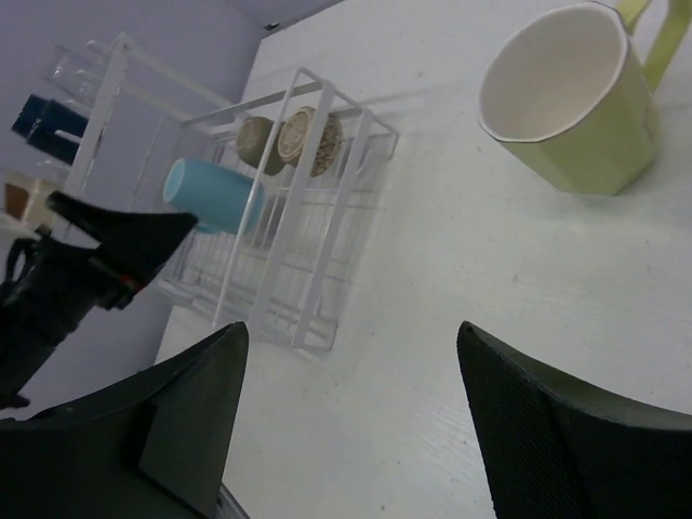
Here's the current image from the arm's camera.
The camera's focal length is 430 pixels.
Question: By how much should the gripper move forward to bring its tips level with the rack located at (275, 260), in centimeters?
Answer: The rack located at (275, 260): 17.3 cm.

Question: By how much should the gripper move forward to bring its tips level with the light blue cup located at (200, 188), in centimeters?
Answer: The light blue cup located at (200, 188): 31.0 cm.

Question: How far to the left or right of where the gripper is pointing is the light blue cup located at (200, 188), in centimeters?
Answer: Approximately 18.2 cm to the left.

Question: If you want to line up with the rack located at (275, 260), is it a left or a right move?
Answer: I'm going with left.

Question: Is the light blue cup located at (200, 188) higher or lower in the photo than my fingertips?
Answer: The light blue cup located at (200, 188) is higher in the photo.

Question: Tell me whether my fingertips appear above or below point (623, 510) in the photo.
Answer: The fingertips appear above point (623, 510) in the photo.

